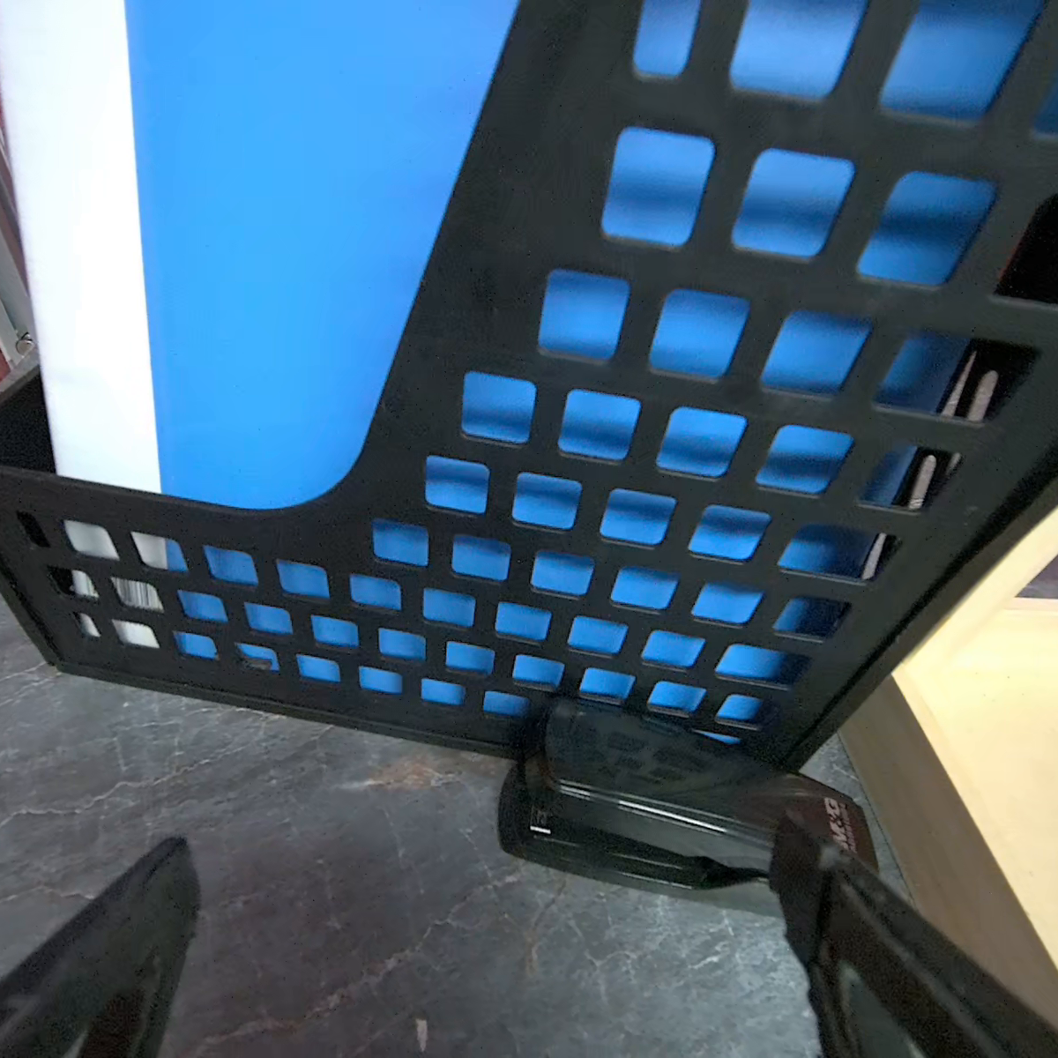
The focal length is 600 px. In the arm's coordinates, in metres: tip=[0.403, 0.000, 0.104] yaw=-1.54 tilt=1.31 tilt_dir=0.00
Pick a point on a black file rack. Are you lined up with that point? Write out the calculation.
Black file rack: at (566, 548)
Spot straight below the gripper: (457, 1011)
Error right in the picture ≈ 0.018 m
Error up in the picture ≈ 0.064 m
Picture right, in the arm's axes = (cos(yaw), sin(yaw)) = (cos(-1.54), sin(-1.54)) = (0.031, -1.000)
Picture up, in the arm's axes = (-sin(yaw), cos(yaw)) = (1.000, 0.031)
Move = error right × picture right + error up × picture up = 0.018 × (0.031, -1.000) + 0.064 × (1.000, 0.031) = (0.065, -0.016) m
Target = tip + move = (0.403, 0.000) + (0.065, -0.016) = (0.468, -0.016) m
Length of the move = √(0.065² + (-0.016)²) = 0.067 m
Lined up (within 0.02 m)? 0.067 ≥ 0.02, so no
